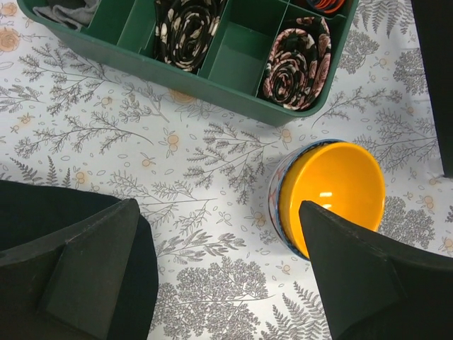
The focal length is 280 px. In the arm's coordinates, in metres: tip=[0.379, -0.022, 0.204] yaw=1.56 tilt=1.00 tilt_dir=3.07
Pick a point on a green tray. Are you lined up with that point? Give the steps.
Green tray: at (118, 37)
Where the gripper would land if lowered straight down: (207, 205)
Gap right in the picture ~ -0.110 m
Gap up in the picture ~ 0.202 m
Picture right, in the arm's axes = (cos(yaw), sin(yaw)) = (cos(1.56), sin(1.56)) = (0.011, 1.000)
Picture up, in the arm's axes = (-sin(yaw), cos(yaw)) = (-1.000, 0.011)
Move = gap right * picture right + gap up * picture up = -0.110 * (0.011, 1.000) + 0.202 * (-1.000, 0.011) = (-0.203, -0.108) m
Target = tip + move = (0.379, -0.022) + (-0.203, -0.108) = (0.176, -0.130) m
Length of the move = sqrt((-0.203)**2 + (-0.108)**2) = 0.230 m
Lined up (within 0.02 m)? 0.230 >= 0.02, so no
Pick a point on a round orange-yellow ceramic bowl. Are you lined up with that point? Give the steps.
Round orange-yellow ceramic bowl: at (338, 176)
Where the gripper would land if lowered straight down: (207, 205)
Gap right in the picture ~ 0.129 m
Gap up in the picture ~ 0.029 m
Picture right, in the arm's axes = (cos(yaw), sin(yaw)) = (cos(1.56), sin(1.56)) = (0.011, 1.000)
Picture up, in the arm's axes = (-sin(yaw), cos(yaw)) = (-1.000, 0.011)
Move = gap right * picture right + gap up * picture up = 0.129 * (0.011, 1.000) + 0.029 * (-1.000, 0.011) = (-0.028, 0.129) m
Target = tip + move = (0.379, -0.022) + (-0.028, 0.129) = (0.351, 0.107) m
Length of the move = sqrt((-0.028)**2 + 0.129**2) = 0.132 m
Lined up (within 0.02 m)? 0.132 >= 0.02, so no
